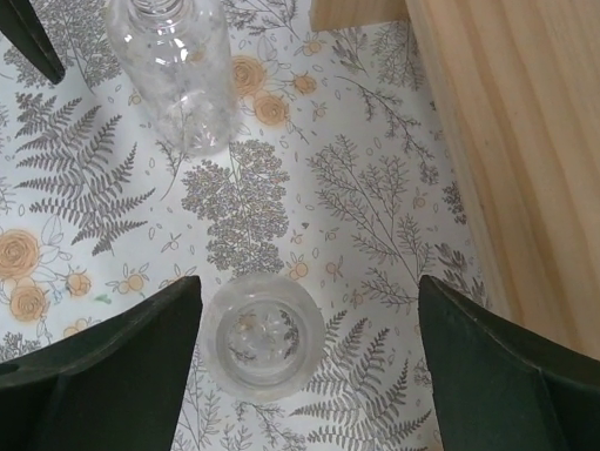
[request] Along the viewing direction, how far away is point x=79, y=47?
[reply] Roughly 40.5 cm.
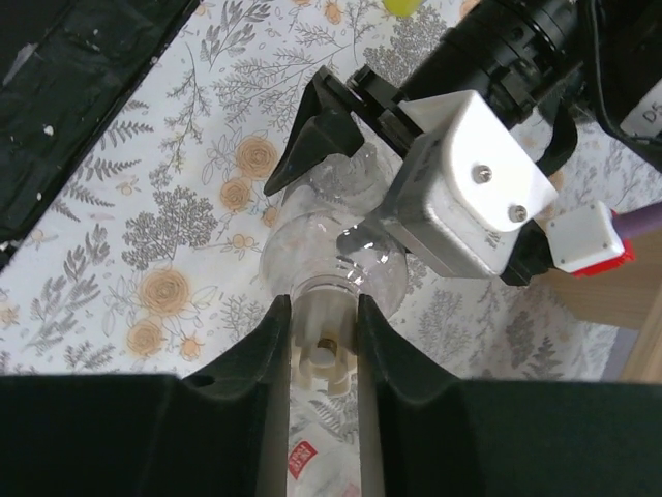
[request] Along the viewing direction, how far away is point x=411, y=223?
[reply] Roughly 12.4 cm.
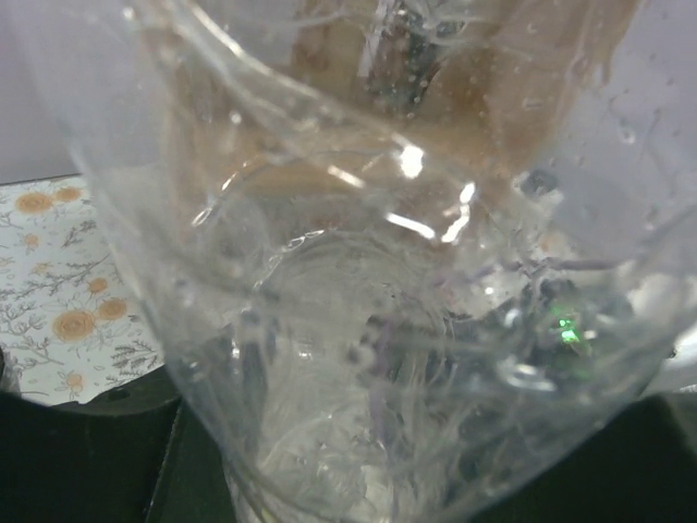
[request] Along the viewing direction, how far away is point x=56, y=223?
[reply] Roughly 53.6 cm.
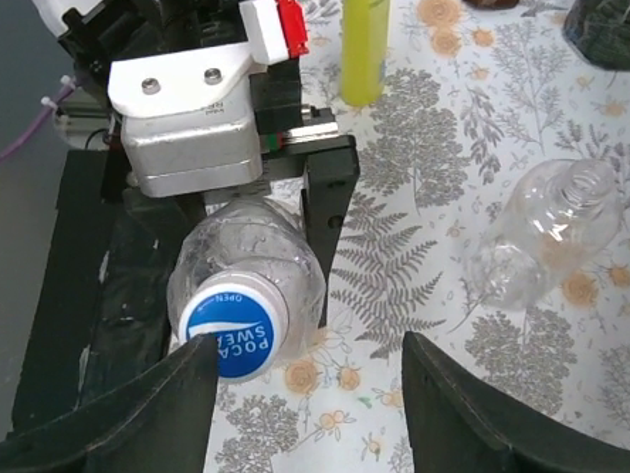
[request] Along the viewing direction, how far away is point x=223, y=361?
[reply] Roughly 15.6 cm.
